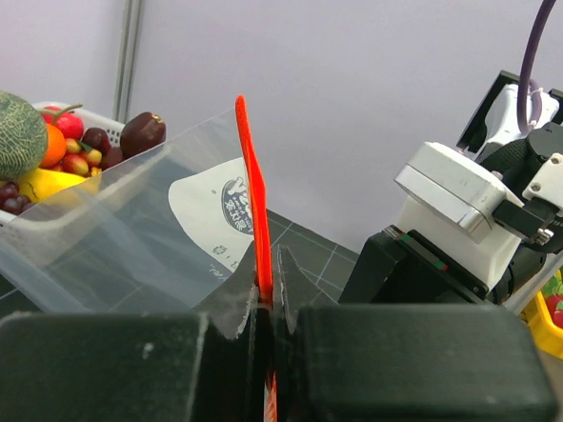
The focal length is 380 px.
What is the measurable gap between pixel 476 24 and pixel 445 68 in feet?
0.265

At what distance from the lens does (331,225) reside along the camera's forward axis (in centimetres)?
85.9

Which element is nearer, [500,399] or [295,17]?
[500,399]

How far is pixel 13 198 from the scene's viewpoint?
0.485 meters

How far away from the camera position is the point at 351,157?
0.787 m

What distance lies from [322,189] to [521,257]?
60.3 centimetres

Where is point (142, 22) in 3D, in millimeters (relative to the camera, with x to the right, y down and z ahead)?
(-318, -431, 841)

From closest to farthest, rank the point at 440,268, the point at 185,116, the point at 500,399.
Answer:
1. the point at 500,399
2. the point at 440,268
3. the point at 185,116

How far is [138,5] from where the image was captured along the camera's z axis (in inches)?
32.32

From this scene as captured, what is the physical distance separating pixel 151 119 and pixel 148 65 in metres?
0.309

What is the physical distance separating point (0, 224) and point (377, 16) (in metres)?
0.671

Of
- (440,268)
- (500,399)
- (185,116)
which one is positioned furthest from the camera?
(185,116)

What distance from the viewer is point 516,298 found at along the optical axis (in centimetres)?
75.5

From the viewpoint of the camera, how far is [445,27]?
2.120ft

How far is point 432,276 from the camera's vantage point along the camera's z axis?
0.627 ft

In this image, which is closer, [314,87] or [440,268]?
[440,268]

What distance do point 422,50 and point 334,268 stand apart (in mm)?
433

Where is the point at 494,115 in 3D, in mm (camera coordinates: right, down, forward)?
(244, -109, 425)

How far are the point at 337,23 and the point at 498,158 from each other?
1.917 ft

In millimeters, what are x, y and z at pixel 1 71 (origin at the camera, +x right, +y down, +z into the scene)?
(-494, -246, 646)

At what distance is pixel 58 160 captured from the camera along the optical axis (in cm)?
59.8

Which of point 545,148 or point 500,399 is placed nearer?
point 500,399

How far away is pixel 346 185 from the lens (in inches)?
32.02
